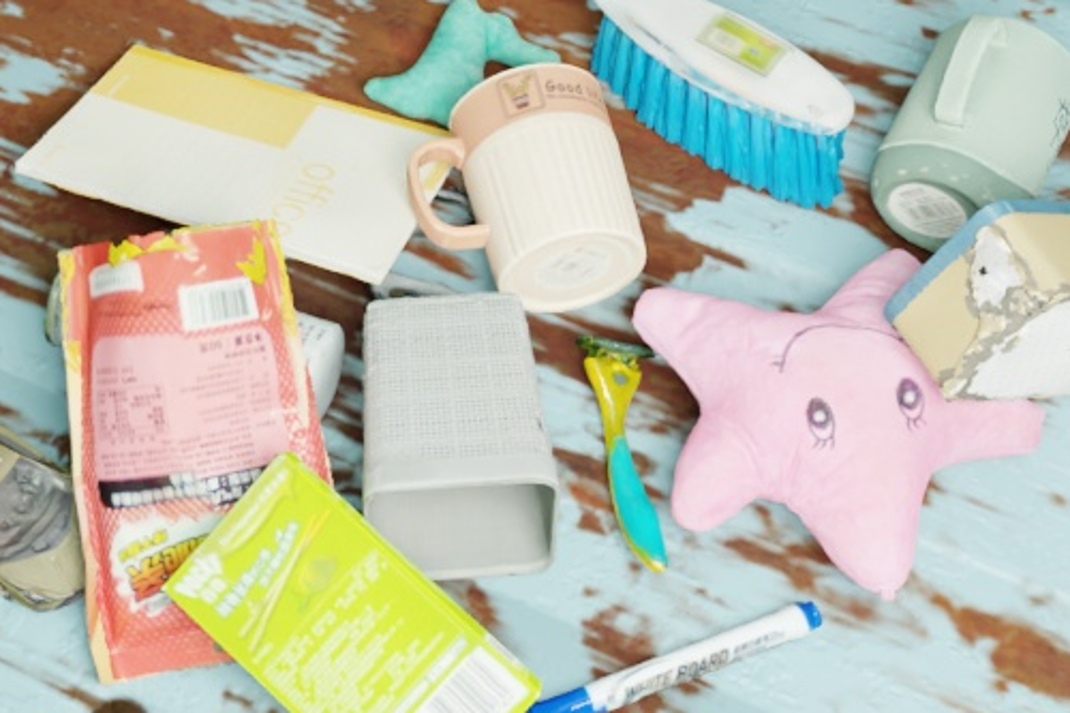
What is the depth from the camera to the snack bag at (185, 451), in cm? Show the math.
Edge pixels: (176, 230), (220, 663)
Real size parallel to the image plane ≈ 20.6 cm
Apparent size = √((220 − 176)² + (663 − 230)²) = 435 px
Focal length ≈ 1960 px
Distance from the camera = focal length × real size ÷ apparent size = 1960 × 20.6 ÷ 435 = 92.8 cm
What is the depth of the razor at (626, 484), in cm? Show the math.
Edge pixels: (611, 341), (646, 565)
Real size parallel to the image plane ≈ 11.2 cm
Apparent size = √((646 − 611)² + (565 − 341)²) = 227 px
Distance from the camera = focal length × real size ÷ apparent size = 1960 × 11.2 ÷ 227 = 96.7 cm
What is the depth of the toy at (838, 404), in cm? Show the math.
Edge pixels: (687, 437), (1041, 437)
Real size parallel to the image plane ≈ 17.0 cm
Apparent size = 1041 − 687 = 354 px
Distance from the camera = focal length × real size ÷ apparent size = 1960 × 17.0 ÷ 354 = 94.1 cm
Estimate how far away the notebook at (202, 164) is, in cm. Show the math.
Edge pixels: (56, 122), (415, 230)
Real size parallel to the image plane ≈ 20.3 cm
Apparent size = √((415 − 56)² + (230 − 122)²) = 375 px
Distance from the camera = focal length × real size ÷ apparent size = 1960 × 20.3 ÷ 375 = 106.1 cm
